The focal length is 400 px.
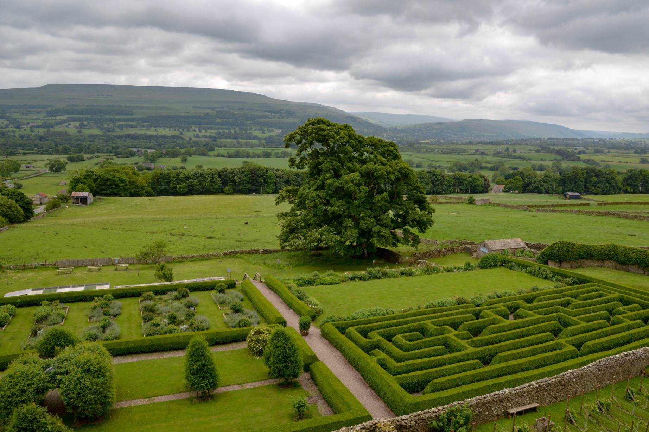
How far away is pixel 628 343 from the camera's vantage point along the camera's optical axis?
25.8 m

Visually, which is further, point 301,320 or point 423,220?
point 423,220

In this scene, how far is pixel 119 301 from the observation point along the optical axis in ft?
107

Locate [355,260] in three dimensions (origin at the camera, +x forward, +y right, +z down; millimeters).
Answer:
(46688, 3629, 5157)

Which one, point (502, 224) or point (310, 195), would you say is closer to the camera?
point (310, 195)

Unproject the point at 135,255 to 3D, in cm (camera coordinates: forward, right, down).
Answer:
(4575, -2145, 445)

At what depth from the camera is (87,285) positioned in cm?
3519

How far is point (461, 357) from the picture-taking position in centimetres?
2295

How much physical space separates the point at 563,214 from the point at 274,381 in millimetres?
70263

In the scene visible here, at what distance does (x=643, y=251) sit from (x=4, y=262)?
216ft

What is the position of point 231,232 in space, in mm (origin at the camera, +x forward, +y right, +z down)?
(61500, -14178, 2497)

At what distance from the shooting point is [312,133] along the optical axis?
4294 cm

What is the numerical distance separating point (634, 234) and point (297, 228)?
1838 inches

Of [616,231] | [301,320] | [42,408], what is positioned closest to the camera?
[42,408]

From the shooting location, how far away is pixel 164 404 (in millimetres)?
19672

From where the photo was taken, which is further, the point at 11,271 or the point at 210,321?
the point at 11,271

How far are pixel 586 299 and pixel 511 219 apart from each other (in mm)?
38961

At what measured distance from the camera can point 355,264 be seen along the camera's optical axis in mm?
45625

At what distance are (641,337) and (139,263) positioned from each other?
4443cm

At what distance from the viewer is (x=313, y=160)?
45906mm

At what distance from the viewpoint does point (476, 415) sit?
1928 centimetres

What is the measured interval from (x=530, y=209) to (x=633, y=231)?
22293 millimetres

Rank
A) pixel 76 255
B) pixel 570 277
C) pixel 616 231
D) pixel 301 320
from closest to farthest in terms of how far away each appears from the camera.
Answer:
pixel 301 320, pixel 570 277, pixel 76 255, pixel 616 231
